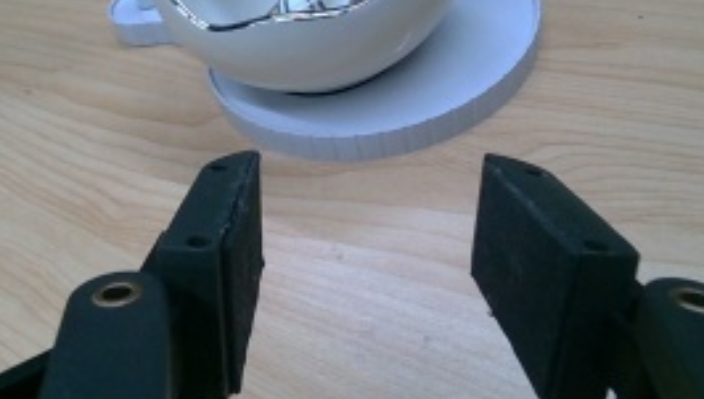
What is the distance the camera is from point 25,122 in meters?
0.312

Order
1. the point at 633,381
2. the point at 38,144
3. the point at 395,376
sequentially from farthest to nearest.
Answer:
the point at 38,144 → the point at 395,376 → the point at 633,381

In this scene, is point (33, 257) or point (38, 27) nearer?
point (33, 257)

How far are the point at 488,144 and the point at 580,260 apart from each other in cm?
17.1

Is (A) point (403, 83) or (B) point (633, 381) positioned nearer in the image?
(B) point (633, 381)

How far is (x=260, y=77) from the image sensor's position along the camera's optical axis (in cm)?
22.7

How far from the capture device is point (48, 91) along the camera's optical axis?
0.326 m

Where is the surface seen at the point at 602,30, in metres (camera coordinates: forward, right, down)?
(0.273, 0.117, -0.080)

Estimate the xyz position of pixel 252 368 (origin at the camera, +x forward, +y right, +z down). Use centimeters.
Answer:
(19.7, -3.4, 5.8)

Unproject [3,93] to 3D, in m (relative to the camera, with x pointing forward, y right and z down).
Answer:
(0.334, -0.211, -0.064)

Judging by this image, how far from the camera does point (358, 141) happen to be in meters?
0.239

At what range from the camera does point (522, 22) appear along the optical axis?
0.873ft

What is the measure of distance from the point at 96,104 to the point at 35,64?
7.7cm

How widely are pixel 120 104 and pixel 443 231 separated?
0.635 ft

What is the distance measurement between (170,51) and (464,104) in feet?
0.603

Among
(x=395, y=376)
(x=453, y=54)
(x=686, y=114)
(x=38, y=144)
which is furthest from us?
(x=38, y=144)

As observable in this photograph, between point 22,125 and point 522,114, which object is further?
point 22,125

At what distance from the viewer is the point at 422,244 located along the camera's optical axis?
21.6cm

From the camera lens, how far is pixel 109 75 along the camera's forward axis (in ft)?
1.065

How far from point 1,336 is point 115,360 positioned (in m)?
0.205

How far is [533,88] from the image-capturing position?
10.11 inches

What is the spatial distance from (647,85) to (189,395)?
0.769 ft

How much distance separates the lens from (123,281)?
71mm
